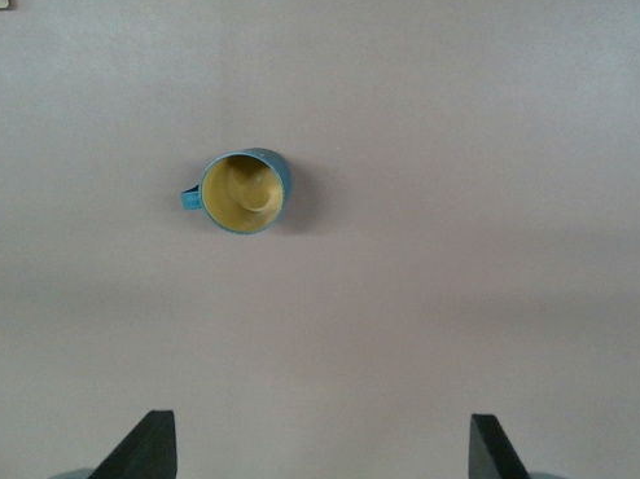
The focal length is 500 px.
- fingers-to-cup at (244, 189) vertical offset, tool frame: up: 7.2 centimetres
- fingers-to-handle at (192, 202) vertical offset, tool frame: up: 6.0 centimetres
- required lateral move for the cup at (244, 189): left
- jaw tips to the handle at (192, 202) forward along the gripper's axis: 35.5 centimetres
- remaining stroke from the gripper tips to the cup at (244, 189): 42.6 centimetres
